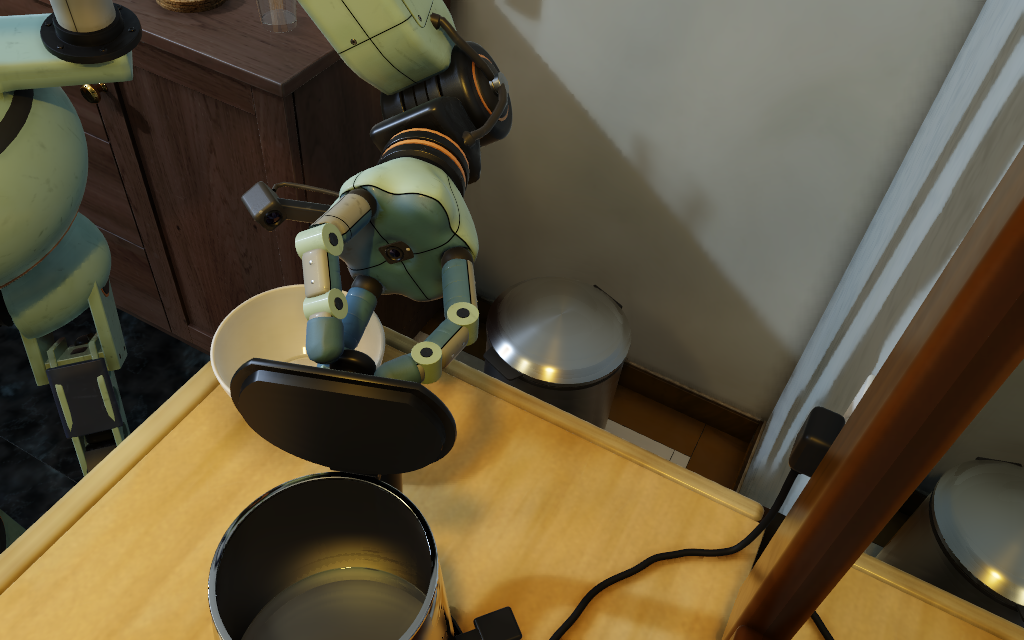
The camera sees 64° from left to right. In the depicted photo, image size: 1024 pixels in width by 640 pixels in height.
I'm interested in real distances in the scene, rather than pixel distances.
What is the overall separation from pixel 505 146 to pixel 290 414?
1190 millimetres

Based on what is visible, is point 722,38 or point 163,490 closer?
point 163,490

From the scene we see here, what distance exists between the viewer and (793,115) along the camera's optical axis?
4.052 ft

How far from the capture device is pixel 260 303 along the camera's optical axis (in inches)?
30.15

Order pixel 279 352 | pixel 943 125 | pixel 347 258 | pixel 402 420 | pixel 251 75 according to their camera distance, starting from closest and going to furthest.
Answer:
pixel 402 420 → pixel 347 258 → pixel 279 352 → pixel 943 125 → pixel 251 75

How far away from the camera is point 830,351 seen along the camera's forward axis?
1009 millimetres

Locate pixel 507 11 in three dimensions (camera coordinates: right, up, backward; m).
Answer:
(-0.007, 0.509, -1.357)

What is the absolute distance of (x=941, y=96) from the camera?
1049 millimetres

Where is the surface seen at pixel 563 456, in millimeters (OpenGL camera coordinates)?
(47, -124, -749)

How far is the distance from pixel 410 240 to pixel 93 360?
2.275 ft

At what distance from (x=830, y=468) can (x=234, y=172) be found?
3.509ft

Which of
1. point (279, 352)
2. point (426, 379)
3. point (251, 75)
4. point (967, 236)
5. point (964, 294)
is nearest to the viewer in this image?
point (964, 294)

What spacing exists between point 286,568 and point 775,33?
0.996 m

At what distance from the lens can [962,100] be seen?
2.661 feet

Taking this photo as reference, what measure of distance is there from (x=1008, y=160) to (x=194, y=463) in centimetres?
64.7

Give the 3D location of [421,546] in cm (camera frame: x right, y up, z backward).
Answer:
(-5.5, -13.8, -50.2)

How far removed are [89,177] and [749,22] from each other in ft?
3.744

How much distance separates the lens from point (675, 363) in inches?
66.48

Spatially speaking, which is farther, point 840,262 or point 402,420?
point 840,262

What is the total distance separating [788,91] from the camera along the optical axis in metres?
1.215

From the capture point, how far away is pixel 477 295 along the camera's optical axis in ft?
6.055

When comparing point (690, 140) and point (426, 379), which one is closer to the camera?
point (426, 379)

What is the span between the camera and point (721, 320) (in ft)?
5.107
